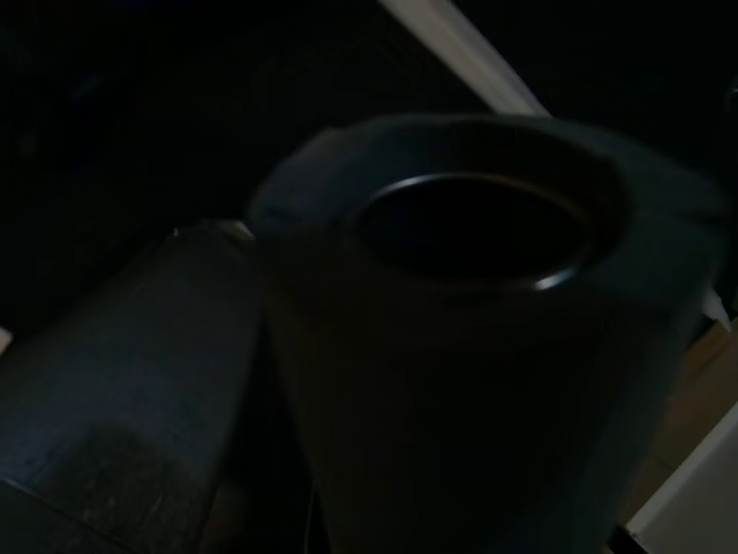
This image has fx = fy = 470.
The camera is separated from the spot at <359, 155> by 2.7 in.
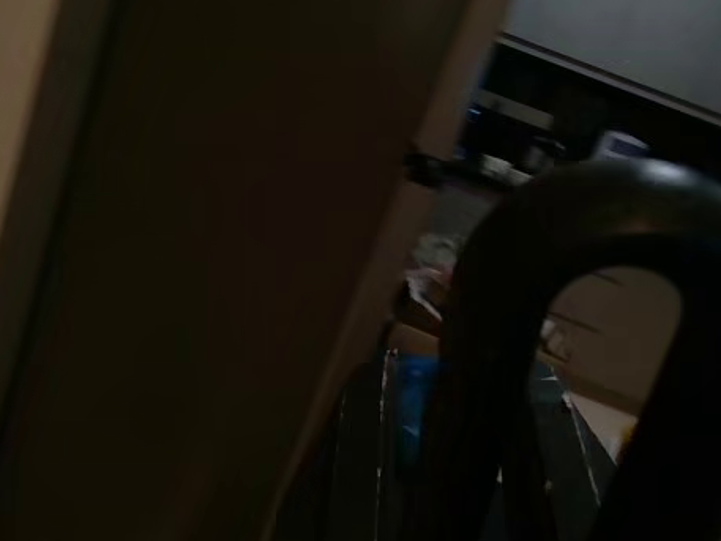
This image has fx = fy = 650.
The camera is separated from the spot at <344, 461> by 3.1 in.
